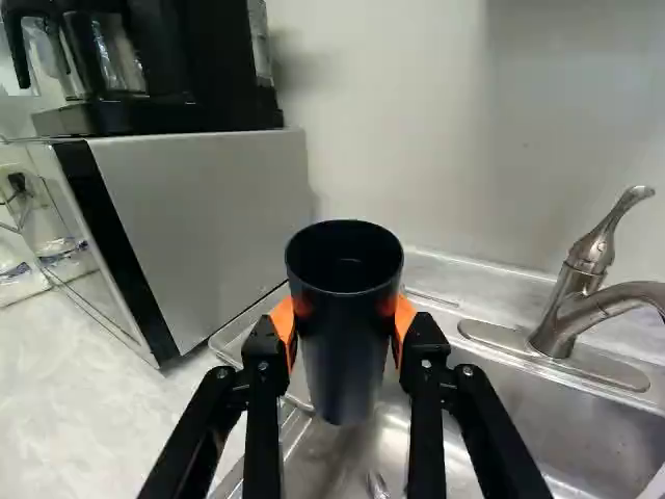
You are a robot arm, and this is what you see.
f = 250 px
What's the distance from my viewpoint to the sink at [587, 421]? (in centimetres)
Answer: approx. 35.1 cm
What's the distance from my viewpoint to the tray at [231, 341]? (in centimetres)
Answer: approx. 42.2 cm
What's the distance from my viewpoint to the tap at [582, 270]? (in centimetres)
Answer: approx. 31.9 cm
